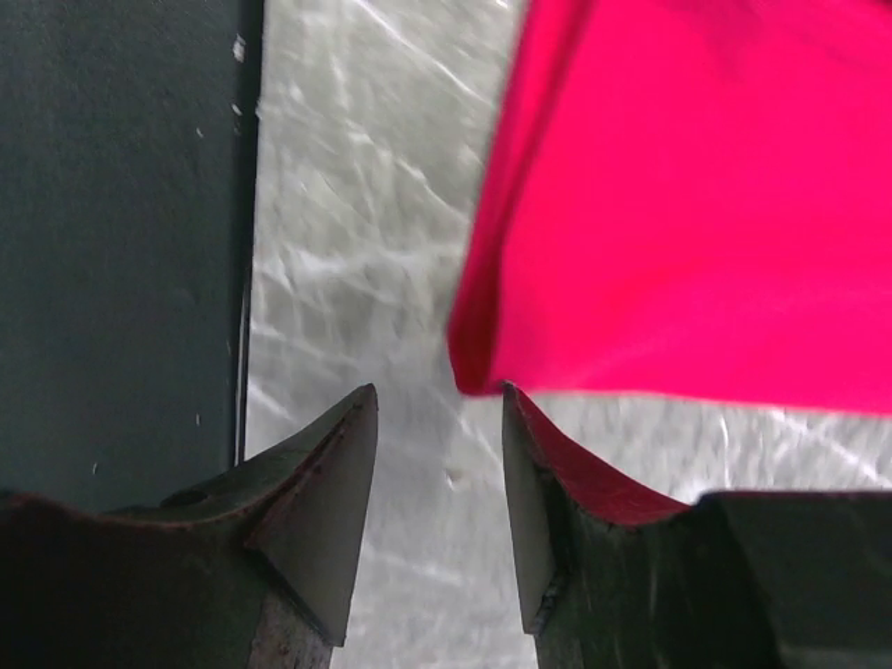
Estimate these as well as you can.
Hey, is the hand aimed at the red fabric @ x=683, y=229 to within about 0.05 m?
A: No
B: Yes
A
What forward distance along the tool axis separates the fingertips from the red fabric @ x=683, y=229?
A: 0.043 m
B: 0.201 m
C: 0.437 m
D: 0.093 m
A
